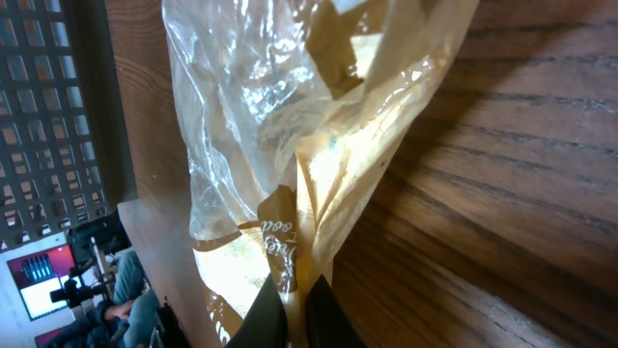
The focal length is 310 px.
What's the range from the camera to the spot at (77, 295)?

The spot at (77, 295) sits about 1.990 m away.

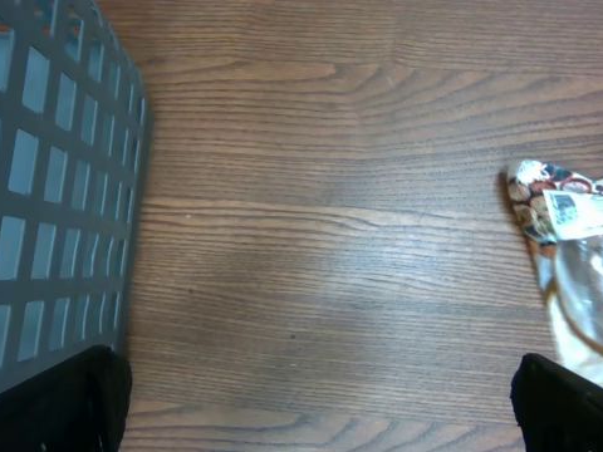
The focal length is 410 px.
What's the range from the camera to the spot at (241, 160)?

The spot at (241, 160) sits about 0.344 m away.

